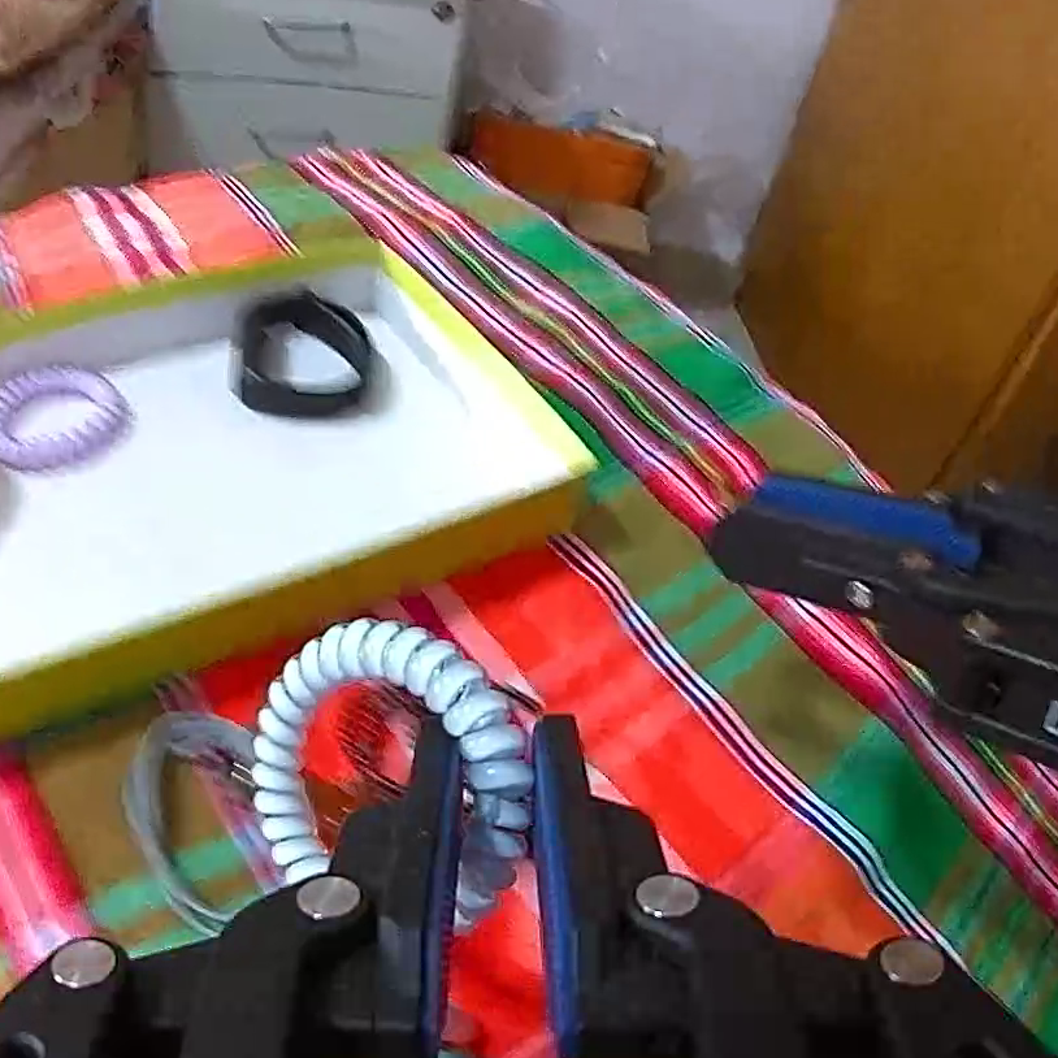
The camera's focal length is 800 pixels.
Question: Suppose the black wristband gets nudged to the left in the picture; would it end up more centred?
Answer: No

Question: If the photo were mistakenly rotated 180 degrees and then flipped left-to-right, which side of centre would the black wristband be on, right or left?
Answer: Left

